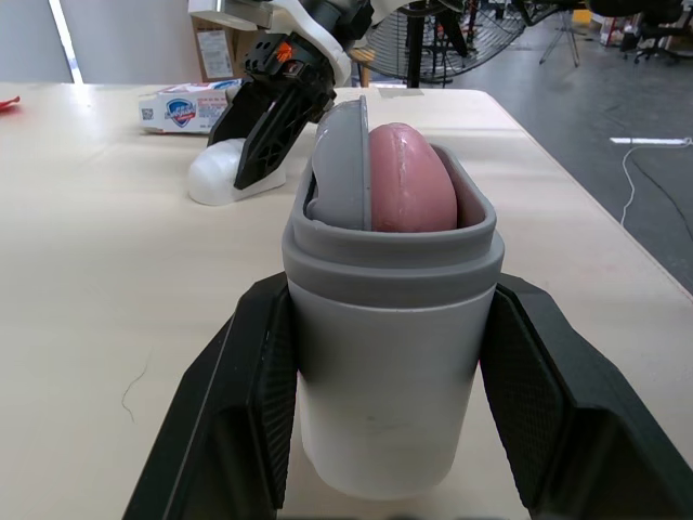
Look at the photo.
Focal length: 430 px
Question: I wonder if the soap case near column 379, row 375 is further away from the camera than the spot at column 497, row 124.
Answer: No

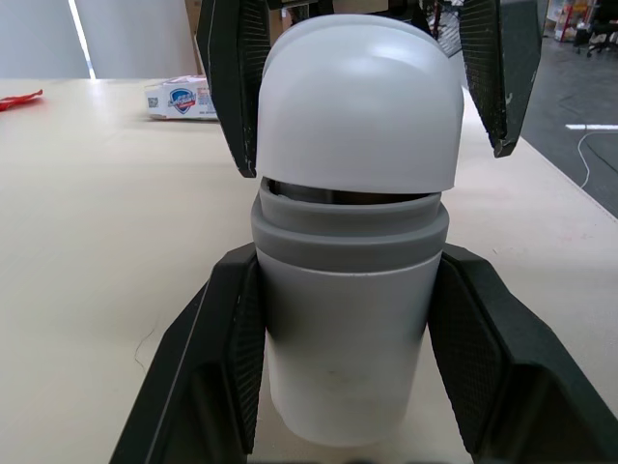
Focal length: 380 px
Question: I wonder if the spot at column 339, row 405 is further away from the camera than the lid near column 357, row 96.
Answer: Yes

